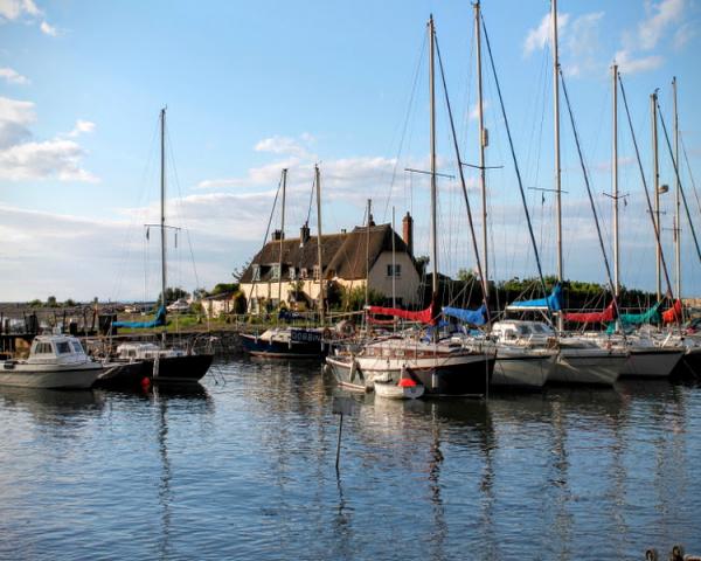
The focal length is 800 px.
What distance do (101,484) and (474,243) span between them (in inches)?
901

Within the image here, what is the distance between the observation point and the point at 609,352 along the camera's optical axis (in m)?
40.8

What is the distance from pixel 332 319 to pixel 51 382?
3373cm

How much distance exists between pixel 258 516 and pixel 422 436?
10.5 meters

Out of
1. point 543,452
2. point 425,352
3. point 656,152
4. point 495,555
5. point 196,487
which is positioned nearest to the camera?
point 495,555

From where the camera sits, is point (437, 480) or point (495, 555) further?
point (437, 480)

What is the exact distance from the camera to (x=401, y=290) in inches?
3086

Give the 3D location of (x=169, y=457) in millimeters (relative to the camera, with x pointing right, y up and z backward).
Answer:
(-5686, -5576, -25172)

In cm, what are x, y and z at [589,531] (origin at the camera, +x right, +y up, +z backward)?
(518, -543, -1733)

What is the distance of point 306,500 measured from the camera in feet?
65.5

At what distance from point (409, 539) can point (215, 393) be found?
25369 mm

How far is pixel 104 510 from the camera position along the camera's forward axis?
19.3 meters

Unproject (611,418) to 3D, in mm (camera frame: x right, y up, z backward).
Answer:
(10334, -5479, -31625)

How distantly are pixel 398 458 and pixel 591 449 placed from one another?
20.9 feet

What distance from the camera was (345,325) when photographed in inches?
2457

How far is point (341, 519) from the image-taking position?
18375 millimetres

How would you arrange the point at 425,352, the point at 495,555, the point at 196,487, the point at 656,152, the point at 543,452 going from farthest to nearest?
1. the point at 656,152
2. the point at 425,352
3. the point at 543,452
4. the point at 196,487
5. the point at 495,555

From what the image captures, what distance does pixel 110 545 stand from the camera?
55.0ft

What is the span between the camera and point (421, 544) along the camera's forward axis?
1664 cm

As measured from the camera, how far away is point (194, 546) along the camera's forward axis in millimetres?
16625

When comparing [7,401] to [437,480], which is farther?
[7,401]

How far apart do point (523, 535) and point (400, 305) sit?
59229mm

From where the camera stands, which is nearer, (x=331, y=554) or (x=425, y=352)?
(x=331, y=554)
